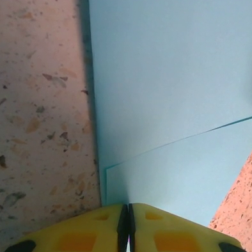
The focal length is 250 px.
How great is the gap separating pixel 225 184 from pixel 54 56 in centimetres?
10.1

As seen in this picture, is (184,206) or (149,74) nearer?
(149,74)

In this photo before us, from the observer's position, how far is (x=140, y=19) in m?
0.075

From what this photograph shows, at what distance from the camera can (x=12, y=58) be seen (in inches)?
2.38

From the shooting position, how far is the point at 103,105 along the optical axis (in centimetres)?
7.7

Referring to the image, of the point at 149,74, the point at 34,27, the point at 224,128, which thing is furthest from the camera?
the point at 224,128

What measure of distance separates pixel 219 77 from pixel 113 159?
0.054 metres

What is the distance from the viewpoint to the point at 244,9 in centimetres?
9.7

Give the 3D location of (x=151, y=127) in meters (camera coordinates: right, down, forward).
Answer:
(0.009, 0.000, 0.089)

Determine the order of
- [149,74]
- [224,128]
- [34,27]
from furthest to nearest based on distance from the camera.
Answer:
[224,128], [149,74], [34,27]

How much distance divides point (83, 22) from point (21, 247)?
6.0 cm

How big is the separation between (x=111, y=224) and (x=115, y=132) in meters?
0.028

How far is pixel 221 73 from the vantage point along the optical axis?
0.100m

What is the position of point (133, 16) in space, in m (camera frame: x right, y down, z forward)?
(0.002, -0.033, 0.074)

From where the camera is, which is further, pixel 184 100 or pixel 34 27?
pixel 184 100

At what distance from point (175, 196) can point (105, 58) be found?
66mm

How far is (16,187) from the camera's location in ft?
0.229

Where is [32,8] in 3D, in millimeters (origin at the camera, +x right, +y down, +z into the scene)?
(-23, -29, 60)

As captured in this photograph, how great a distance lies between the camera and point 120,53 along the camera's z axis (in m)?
0.075

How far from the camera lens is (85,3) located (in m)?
0.066

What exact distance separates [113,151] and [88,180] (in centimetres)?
1.2

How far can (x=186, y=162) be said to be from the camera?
0.104 meters

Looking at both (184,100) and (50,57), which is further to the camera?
(184,100)
